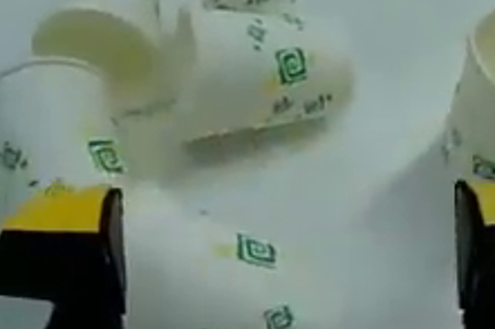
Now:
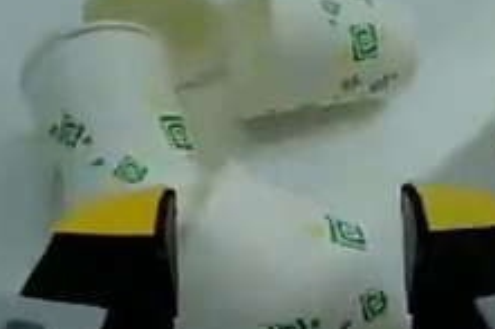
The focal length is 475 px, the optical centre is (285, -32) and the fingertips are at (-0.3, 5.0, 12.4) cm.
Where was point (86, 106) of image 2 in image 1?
[24, 134]
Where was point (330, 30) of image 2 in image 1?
[255, 55]
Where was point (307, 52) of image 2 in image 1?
[234, 78]
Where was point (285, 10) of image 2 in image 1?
[210, 38]
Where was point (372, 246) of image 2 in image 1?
[282, 264]
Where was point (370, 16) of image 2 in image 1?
[299, 40]
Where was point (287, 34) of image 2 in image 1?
[213, 61]
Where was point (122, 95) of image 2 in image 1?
[55, 124]
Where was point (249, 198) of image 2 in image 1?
[159, 218]
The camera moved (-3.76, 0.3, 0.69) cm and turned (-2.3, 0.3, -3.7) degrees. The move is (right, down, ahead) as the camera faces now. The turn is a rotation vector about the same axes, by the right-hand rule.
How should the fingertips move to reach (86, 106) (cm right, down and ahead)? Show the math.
Match in image 1: (24, 134)
Lens distortion: too large to triangulate
Depth by eye ≈ 15.7 cm
Right of the camera ≈ -7.3 cm
Down from the camera ≈ 5.0 cm
From the fingertips = (right, down, depth) - fingertips = (-7.3, 5.0, 15.7) - (-0.3, 5.0, 12.4) = (-7.0, 0.0, 3.3) cm
Between the fingers? no
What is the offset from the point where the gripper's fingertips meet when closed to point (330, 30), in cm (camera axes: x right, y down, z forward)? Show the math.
Match in image 1: (255, 55)
Lens distortion: small
Without the rotation = (255, 55) rotated by (2.3, -0.3, 3.7) degrees = (248, 33)
Parallax in x = 248 - 330 = -82 px
Pixels from centre = 248 - 285 = -37 px
Depth = (focal length · move right - pixels from centre · move ahead) / parallax = (475 · (-3.76) - (-37) · 0.69) / (-82) = (-1786 - (-25.53)) / (-82) = -1760.47 / (-82) = 21.5 cm
Right of the camera = (x - centre x) · depth / focal length = (330 - 285) · 21.5 / 475 = 2.0 cm
Down from the camera = (y - centre y) · depth / focal length = (30 - (-32)) · 21.5 / 475 = 2.8 cm
From the fingertips = (right, down, depth) - fingertips = (2.0, 2.8, 21.5) - (-0.3, 5.0, 12.4) = (2.3, -2.2, 9.1) cm
Between the fingers? no
